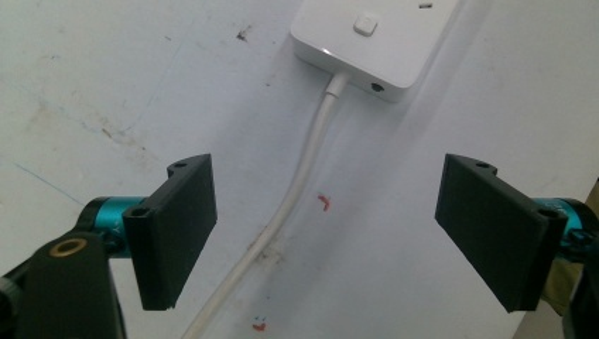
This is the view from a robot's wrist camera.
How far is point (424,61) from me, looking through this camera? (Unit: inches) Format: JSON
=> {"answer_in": 7.2}
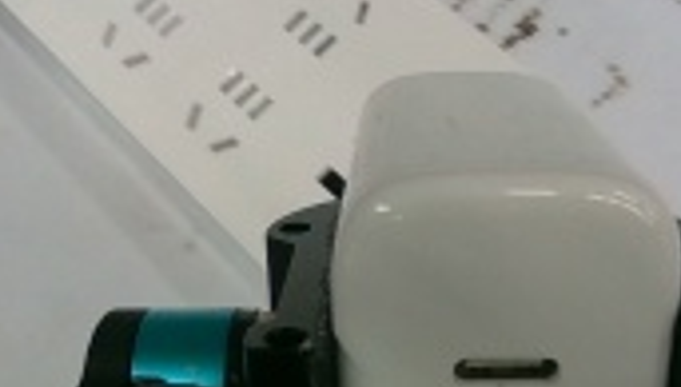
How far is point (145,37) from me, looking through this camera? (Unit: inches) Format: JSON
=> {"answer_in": 10.3}
